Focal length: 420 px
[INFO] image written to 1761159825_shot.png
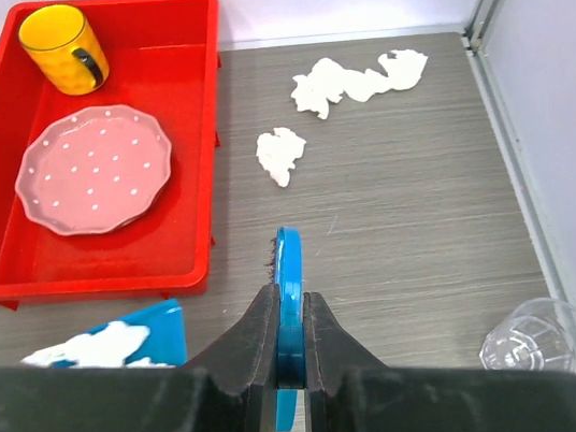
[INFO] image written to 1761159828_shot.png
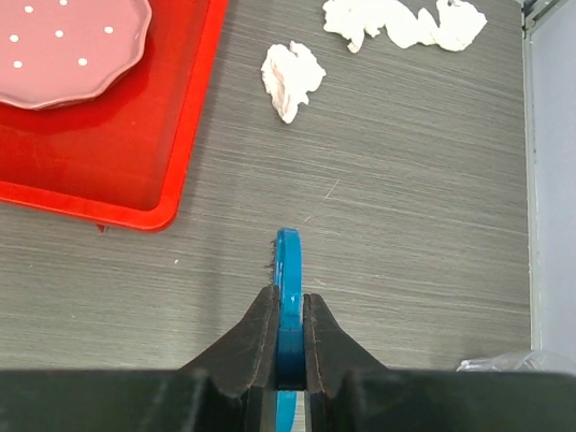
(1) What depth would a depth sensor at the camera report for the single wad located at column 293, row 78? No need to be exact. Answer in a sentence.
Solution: The depth is 42 cm.
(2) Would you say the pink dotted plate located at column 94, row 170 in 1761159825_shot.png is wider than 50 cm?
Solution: No
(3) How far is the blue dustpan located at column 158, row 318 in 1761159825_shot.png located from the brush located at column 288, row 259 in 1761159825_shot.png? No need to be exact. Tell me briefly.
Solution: Around 25 cm.
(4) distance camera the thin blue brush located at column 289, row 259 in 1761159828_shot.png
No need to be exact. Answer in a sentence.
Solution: The depth is 13 cm.
